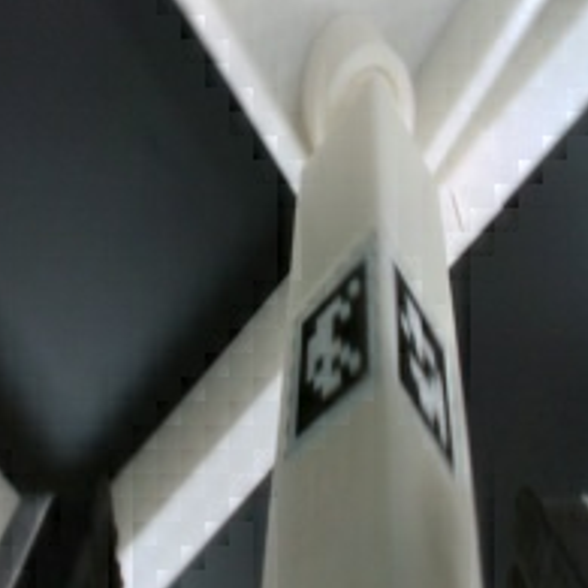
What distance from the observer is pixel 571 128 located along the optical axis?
0.724 feet

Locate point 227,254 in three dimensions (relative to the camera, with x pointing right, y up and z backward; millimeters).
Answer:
(-28, 9, -198)

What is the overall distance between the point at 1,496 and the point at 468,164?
20.0 cm

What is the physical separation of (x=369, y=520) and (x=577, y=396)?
0.770ft

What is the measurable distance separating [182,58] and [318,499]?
11.1 centimetres

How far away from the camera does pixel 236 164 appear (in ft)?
0.615

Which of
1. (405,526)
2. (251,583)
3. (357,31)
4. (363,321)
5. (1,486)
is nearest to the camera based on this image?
(405,526)

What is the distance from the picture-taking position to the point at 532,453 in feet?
0.914

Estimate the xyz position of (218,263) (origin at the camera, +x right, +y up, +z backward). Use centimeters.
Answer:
(-3.2, 0.7, -19.8)

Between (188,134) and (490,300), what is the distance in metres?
0.153

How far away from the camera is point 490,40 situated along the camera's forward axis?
0.547ft

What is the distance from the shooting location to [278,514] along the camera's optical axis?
105mm

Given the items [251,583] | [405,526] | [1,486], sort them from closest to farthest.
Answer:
[405,526], [1,486], [251,583]

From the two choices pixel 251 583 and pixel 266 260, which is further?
pixel 251 583

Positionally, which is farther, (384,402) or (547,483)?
(547,483)

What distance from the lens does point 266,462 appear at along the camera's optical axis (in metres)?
0.196

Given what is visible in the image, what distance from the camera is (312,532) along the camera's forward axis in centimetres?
9.7

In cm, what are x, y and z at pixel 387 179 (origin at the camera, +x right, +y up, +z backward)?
(2.5, 1.8, -12.9)

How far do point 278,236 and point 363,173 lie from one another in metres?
0.075

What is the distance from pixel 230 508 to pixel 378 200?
0.361 ft

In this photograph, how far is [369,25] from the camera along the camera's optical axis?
174mm

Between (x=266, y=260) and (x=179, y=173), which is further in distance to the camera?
(x=266, y=260)

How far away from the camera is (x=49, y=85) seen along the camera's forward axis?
162 mm
